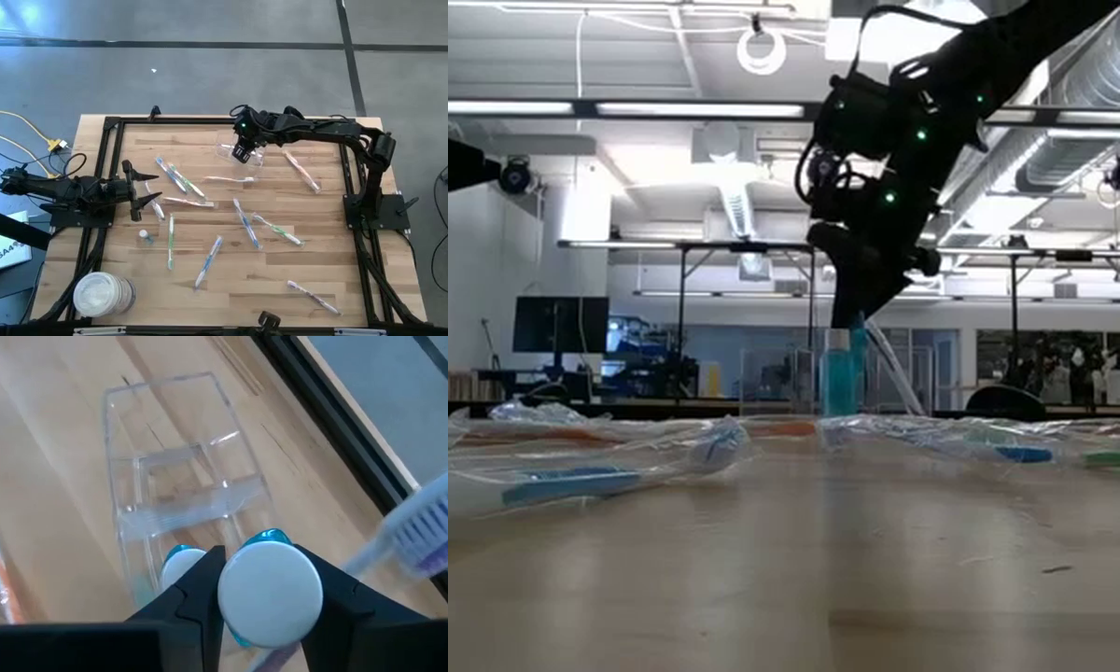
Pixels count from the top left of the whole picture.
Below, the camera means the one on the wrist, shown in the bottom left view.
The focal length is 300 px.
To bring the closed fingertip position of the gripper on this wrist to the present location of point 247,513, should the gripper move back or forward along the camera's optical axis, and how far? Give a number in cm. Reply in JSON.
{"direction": "forward", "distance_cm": 10.3}

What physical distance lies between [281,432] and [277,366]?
0.053m

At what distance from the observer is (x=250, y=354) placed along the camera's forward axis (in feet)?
0.780

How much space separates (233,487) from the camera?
0.704 feet

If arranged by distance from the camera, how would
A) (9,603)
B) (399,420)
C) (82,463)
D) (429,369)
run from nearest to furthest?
(9,603), (82,463), (399,420), (429,369)

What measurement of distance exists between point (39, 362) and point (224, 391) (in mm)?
136

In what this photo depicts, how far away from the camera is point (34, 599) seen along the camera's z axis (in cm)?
18.4

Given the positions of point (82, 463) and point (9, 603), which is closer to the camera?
point (9, 603)

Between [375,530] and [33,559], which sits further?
[375,530]

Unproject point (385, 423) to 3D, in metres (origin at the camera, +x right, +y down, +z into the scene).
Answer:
(0.587, -0.292, 1.071)

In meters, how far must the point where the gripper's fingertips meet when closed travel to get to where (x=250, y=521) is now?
0.102

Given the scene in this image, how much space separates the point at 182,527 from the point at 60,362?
0.495 feet

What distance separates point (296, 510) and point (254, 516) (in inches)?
1.24

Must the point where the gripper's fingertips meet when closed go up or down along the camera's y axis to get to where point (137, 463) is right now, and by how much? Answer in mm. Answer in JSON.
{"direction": "up", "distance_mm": 47}

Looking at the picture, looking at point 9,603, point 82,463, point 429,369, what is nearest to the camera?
point 9,603

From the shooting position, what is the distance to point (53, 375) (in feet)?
0.713

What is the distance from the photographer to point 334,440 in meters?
0.223

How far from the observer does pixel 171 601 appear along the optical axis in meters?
0.065

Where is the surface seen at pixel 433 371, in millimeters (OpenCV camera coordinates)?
(864, -548, 1208)

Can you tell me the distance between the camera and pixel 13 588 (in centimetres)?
18.4

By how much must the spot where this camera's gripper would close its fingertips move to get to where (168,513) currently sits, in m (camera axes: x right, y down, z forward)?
(-0.050, -0.012, 0.096)

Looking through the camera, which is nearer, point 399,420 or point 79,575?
point 79,575

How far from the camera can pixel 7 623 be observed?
0.587ft

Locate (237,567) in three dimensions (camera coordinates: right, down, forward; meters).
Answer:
(0.003, 0.014, 0.067)

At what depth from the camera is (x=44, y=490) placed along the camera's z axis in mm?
199

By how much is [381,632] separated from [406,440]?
122.7cm

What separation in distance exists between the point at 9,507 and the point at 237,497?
0.488 ft
